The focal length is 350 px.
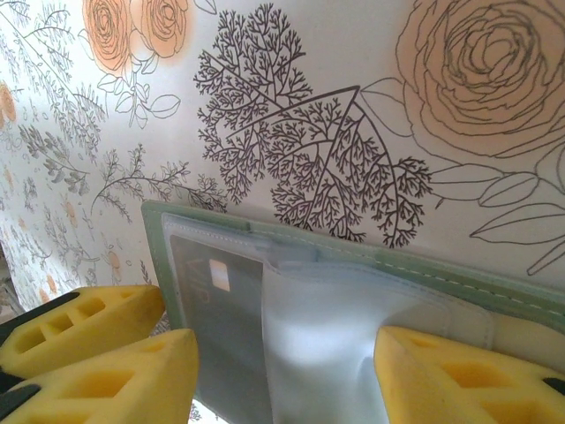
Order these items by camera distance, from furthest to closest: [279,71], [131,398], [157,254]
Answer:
[157,254]
[279,71]
[131,398]

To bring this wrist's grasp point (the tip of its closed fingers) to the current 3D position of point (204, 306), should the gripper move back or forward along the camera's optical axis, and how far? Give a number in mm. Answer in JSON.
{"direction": "forward", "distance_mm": 40}

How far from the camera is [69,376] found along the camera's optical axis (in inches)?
2.62

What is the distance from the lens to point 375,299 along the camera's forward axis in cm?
8.8

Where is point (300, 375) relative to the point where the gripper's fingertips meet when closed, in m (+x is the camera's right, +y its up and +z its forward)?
(0.004, -0.015, 0.012)

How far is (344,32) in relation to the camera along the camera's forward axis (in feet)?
0.262

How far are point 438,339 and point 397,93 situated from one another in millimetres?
57

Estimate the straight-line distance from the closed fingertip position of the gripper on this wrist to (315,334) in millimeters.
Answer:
9

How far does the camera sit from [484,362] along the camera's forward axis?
7.0 centimetres

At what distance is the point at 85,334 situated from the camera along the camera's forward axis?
0.137 m

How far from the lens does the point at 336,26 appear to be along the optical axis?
8.1 centimetres

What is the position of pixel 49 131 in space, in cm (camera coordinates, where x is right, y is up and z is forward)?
(-15.0, 5.1, 21.7)

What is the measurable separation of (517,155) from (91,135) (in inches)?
7.41

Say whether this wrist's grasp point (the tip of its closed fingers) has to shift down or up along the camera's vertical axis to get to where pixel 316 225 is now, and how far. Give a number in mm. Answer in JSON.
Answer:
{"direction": "up", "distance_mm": 32}

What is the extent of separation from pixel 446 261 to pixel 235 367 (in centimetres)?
9.2

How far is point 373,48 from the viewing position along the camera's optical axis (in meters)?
0.077

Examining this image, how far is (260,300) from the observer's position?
0.359 ft

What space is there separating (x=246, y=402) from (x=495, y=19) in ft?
0.469

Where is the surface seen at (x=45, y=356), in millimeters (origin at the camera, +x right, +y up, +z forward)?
(-90, -54, 128)

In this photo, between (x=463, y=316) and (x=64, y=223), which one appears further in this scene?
(x=64, y=223)

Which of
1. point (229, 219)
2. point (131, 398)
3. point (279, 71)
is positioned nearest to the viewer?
point (131, 398)

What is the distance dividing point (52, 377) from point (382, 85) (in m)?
0.092

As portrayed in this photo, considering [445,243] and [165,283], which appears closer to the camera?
[445,243]

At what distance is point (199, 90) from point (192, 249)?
0.183ft

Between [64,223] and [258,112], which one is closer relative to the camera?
[258,112]

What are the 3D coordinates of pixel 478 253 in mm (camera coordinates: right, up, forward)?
(42, -9, 75)

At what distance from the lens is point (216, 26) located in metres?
0.104
